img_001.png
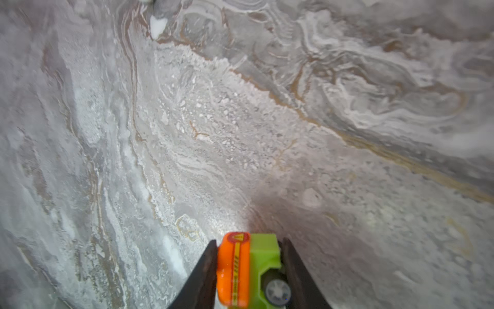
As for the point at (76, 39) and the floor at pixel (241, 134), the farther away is the point at (76, 39).
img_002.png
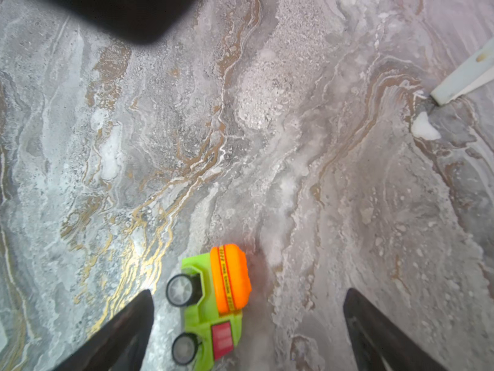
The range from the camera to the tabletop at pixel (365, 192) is 13.6 centimeters.
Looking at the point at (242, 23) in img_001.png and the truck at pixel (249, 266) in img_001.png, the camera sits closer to the truck at pixel (249, 266) in img_001.png.
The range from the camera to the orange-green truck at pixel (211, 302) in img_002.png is 10.1 centimeters.
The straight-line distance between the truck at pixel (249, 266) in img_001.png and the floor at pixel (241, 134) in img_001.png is 7.2 centimeters.
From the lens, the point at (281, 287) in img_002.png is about 12.2 centimeters away.
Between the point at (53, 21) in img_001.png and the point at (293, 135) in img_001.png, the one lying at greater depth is the point at (53, 21) in img_001.png.
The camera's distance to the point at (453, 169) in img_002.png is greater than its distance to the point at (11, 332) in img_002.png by 2.1 centimeters.
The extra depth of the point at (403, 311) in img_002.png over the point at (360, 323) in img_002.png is 3.2 centimeters.
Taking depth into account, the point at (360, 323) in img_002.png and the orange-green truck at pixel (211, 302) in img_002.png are 6.6 centimeters apart.
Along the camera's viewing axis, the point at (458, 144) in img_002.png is 14.4 centimeters out.
